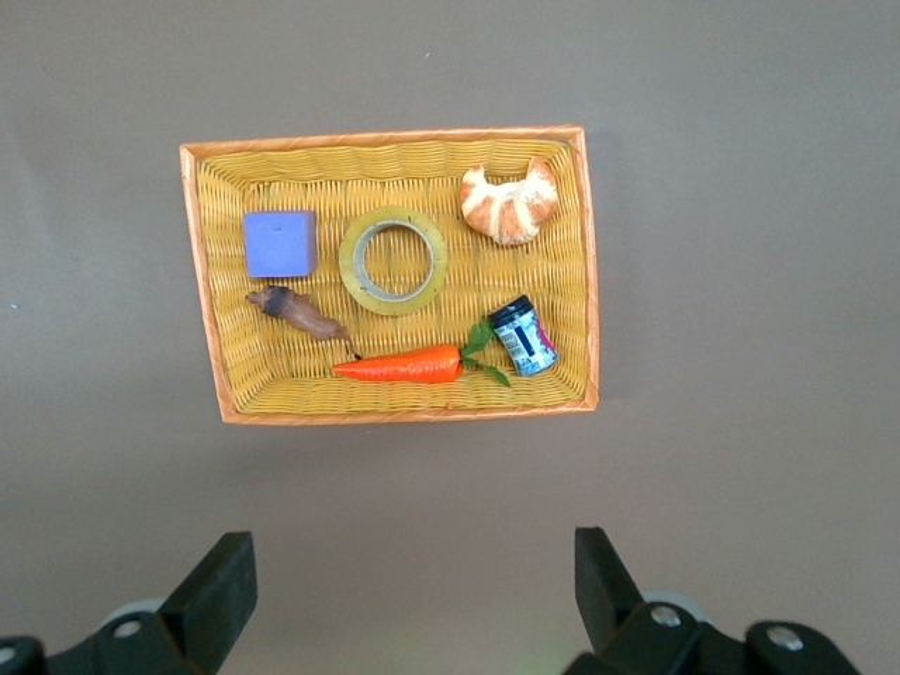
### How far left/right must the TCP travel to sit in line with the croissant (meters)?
right: 0.071

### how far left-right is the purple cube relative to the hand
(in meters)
left: 0.157

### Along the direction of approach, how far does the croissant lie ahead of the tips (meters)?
0.400

